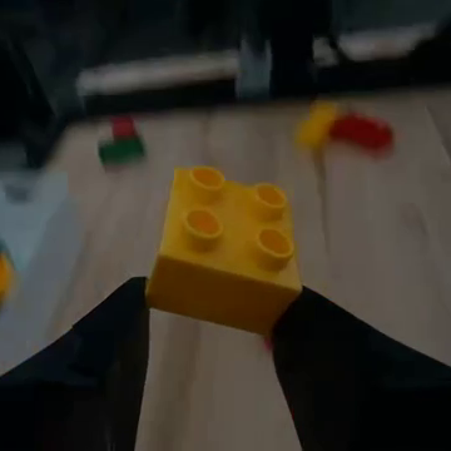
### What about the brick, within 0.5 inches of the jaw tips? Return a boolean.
false

